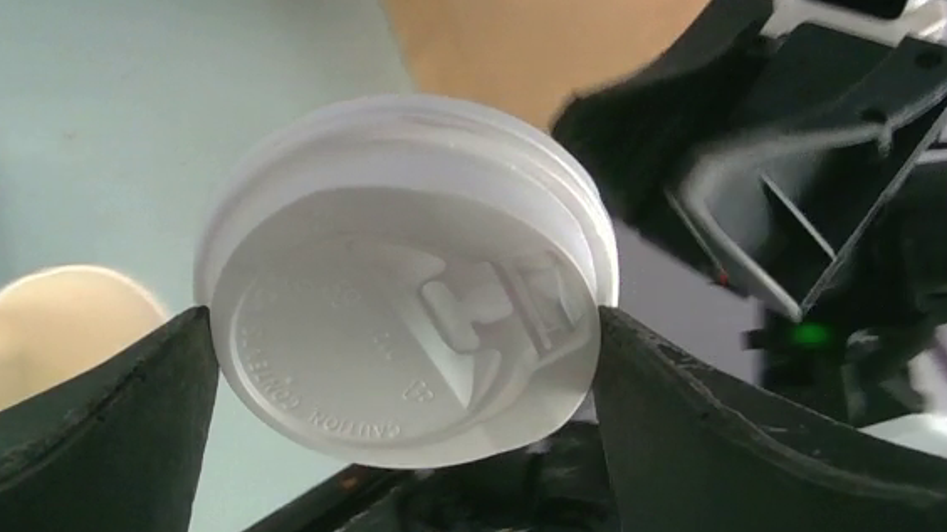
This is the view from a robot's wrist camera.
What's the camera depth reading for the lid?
Approximately 129 millimeters.
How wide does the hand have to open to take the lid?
Approximately 77 millimeters.
